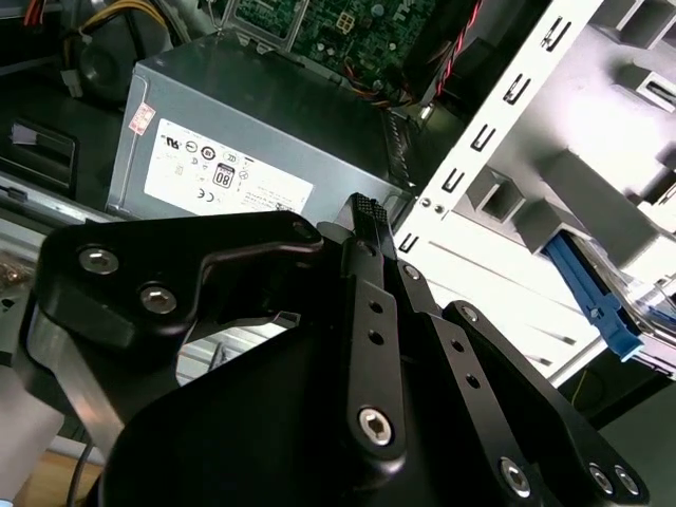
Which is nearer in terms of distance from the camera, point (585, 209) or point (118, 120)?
point (585, 209)

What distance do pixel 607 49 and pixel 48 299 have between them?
37.5 centimetres

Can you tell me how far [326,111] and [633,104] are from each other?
251mm

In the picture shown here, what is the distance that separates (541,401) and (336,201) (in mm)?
140

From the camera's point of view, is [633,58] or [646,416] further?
[646,416]

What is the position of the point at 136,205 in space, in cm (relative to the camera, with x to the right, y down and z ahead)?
(-10.5, -2.4, 21.8)

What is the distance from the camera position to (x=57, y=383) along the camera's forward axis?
0.078m

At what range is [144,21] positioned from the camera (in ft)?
0.995

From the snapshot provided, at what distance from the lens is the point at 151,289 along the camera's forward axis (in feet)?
0.240

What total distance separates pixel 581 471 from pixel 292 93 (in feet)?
0.750

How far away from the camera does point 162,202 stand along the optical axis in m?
0.216

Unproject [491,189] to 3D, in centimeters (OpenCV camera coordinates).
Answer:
(12.2, -4.9, 32.8)

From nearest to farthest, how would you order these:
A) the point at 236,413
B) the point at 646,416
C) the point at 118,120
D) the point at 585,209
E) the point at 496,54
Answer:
the point at 236,413 → the point at 496,54 → the point at 585,209 → the point at 118,120 → the point at 646,416

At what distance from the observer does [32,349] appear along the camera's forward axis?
77 mm

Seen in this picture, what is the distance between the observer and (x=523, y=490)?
0.207 feet

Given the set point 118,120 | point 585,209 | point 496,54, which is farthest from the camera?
point 118,120

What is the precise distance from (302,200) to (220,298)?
0.400 ft

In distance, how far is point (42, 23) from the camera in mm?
277

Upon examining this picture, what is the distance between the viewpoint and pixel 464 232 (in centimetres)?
40.1

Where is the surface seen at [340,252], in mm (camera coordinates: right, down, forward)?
(1, 0, 124)

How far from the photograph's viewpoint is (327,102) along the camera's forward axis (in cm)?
26.6

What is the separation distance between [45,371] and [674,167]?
436 millimetres

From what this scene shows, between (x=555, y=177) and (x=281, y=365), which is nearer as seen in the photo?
(x=281, y=365)
